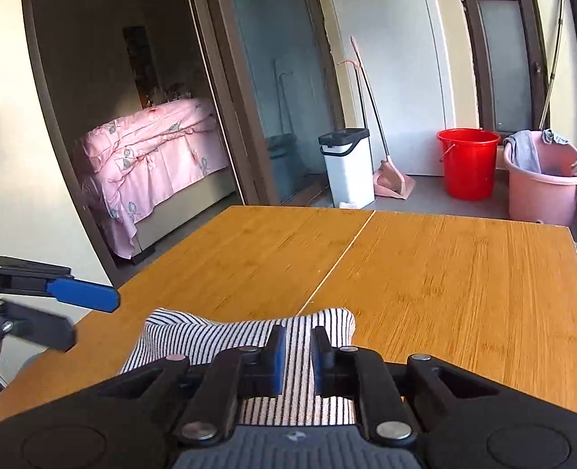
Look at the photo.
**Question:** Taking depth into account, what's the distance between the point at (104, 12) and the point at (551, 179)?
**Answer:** 411.9 cm

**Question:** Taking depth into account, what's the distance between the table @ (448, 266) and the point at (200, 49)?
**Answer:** 127.0 cm

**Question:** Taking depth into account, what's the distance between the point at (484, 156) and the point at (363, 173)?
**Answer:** 62.0 cm

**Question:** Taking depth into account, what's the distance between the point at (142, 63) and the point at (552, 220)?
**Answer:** 408.8 cm

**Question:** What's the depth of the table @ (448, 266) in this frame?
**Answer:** 30.6 cm

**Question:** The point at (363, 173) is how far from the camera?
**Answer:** 160.7 cm

